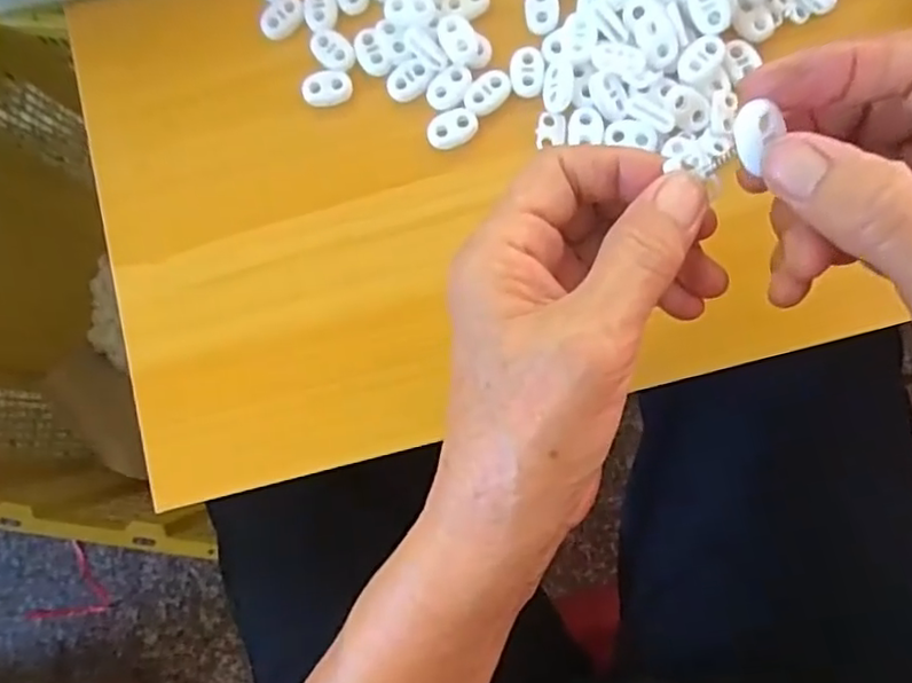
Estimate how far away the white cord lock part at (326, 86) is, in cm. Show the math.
Opposite edges: (300, 89), (353, 89)
Real size: about 2.4 cm
Size in pixels = 353 - 300 = 53 px
Focal length: about 700 px
Distance = focal length * real size / size in pixels = 700 * 2.4 / 53 = 31.7 cm
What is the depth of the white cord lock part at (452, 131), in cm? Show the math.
Opposite edges: (426, 128), (478, 128)
Real size: about 2.3 cm
Size in pixels = 478 - 426 = 52 px
Distance = focal length * real size / size in pixels = 700 * 2.3 / 52 = 31.0 cm
